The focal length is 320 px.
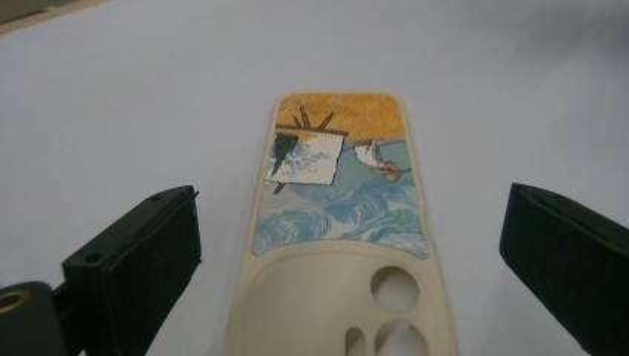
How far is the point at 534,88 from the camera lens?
0.221 metres

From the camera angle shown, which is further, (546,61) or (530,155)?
(546,61)

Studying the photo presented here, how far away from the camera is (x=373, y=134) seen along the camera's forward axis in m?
0.181

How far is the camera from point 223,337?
0.126 meters

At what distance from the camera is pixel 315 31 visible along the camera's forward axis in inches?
11.29

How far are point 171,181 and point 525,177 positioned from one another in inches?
7.60

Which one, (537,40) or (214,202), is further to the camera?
(537,40)

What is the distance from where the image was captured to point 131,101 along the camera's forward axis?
0.229 m

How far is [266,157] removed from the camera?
17.4cm

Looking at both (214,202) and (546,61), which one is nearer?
(214,202)

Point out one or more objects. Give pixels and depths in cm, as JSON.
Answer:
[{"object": "case", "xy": [337, 223], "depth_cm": 14.4}]

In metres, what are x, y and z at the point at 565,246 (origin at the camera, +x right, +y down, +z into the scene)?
(0.057, 0.016, 0.072)

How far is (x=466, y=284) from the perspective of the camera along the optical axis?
0.136 m

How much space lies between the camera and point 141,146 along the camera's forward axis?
19.9 cm

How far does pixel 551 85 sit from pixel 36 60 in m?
0.406

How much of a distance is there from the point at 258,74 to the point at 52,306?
21.7 centimetres

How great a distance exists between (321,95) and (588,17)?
265 millimetres

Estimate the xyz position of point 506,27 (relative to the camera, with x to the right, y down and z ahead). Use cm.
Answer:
(16.7, -13.1, 27.8)
